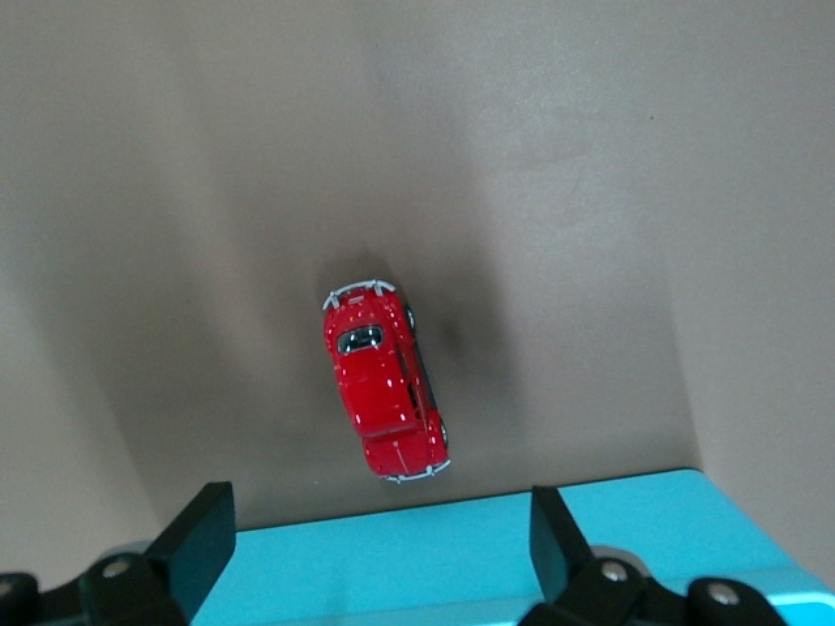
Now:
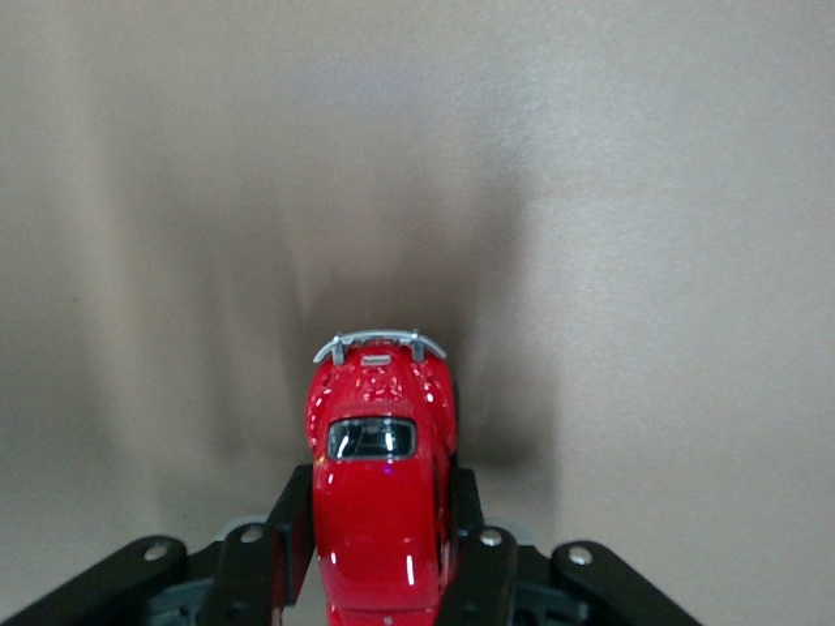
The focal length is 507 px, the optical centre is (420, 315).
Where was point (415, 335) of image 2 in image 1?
[375, 281]
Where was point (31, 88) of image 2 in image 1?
[139, 188]
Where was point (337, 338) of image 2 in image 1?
[332, 293]
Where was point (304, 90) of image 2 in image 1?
[286, 157]
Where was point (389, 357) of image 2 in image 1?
[363, 297]
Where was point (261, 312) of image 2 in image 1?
[289, 288]
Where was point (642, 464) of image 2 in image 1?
[530, 334]
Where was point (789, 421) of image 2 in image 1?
[611, 290]
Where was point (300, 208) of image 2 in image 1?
[298, 223]
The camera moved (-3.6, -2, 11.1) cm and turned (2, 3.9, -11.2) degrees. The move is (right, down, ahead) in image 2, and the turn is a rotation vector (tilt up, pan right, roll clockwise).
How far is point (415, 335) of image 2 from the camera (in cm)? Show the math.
Same point in image 1: (375, 281)
Lens distortion: small
Without the rotation = (375, 281) rotated by (-2, -3.9, 11.2) degrees = (346, 287)
Parallax in x = 346 − 415 = -69 px
Pixels from centre = 346 − 420 = -74 px
Depth = (focal length × move right − pixels from centre × move ahead) ÷ parallax = (507 × (-3.6) − (-74) × 11.1) ÷ (-69) = (-1825.2 − (-821.4)) ÷ (-69) = -1003.8 ÷ (-69) = 14.5 cm
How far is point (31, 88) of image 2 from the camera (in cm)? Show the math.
Same point in image 1: (139, 188)
Lens distortion: small
Without the rotation = (139, 188) rotated by (-2, -3.9, 11.2) degrees = (125, 145)
Parallax in x = 125 − 31 = 94 px
Pixels from centre = 125 − 420 = -295 px
Depth = (focal length × move right − pixels from centre × move ahead) ÷ parallax = (507 × (-3.6) − (-295) × 11.1) ÷ 94 = (-1825.2 − (-3274.5)) ÷ 94 = 1449.3 ÷ 94 = 15.4 cm
